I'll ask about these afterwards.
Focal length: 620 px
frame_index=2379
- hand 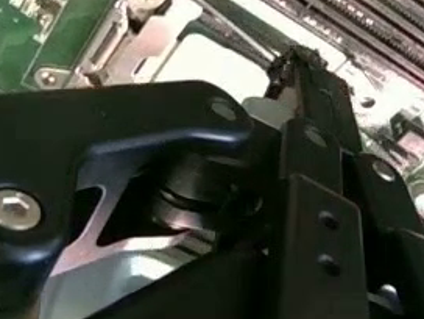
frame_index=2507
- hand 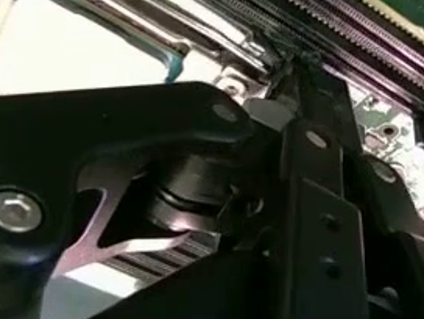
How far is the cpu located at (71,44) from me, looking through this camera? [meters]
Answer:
0.152
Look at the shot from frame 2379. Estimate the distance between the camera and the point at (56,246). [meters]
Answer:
0.077
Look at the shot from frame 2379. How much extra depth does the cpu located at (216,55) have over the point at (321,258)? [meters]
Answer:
0.109
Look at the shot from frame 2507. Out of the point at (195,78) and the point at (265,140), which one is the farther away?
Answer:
point at (195,78)
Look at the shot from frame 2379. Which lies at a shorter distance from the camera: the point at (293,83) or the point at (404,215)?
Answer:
point at (404,215)
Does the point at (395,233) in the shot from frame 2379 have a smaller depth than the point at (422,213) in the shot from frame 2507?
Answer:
Yes
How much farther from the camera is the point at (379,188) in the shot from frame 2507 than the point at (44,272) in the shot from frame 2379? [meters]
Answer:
0.041
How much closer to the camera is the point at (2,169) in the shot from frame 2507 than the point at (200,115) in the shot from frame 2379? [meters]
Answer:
0.031
